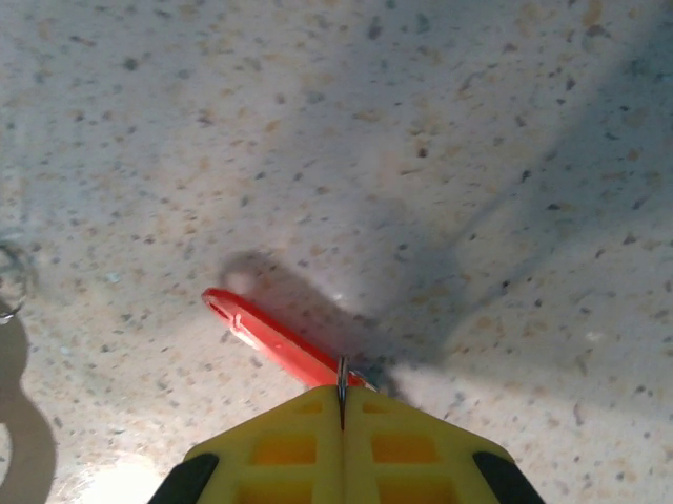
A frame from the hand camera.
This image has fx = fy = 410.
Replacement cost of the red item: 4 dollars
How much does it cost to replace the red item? 4 dollars
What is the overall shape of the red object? Long and narrow with a rounded end
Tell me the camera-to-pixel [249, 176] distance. 10.3 cm.
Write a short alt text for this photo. Yellow gripper over a red object on a speckled surface
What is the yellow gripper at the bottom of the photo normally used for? It is used to grasp and pick up objects.
